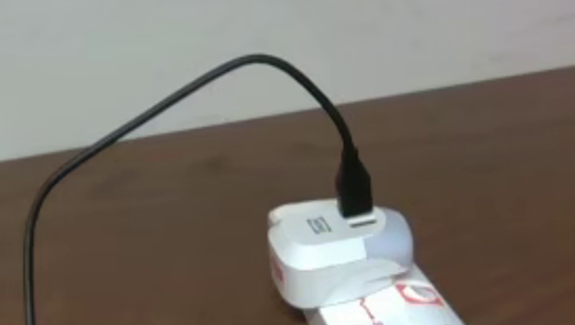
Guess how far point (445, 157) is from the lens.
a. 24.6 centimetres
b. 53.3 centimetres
b
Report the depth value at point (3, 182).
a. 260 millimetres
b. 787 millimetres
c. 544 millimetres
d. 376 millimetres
c
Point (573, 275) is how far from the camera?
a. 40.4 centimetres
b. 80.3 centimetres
a
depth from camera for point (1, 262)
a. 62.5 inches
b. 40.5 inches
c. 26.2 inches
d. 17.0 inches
d
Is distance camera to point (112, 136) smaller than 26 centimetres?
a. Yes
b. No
b
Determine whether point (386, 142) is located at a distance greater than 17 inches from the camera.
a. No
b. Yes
b
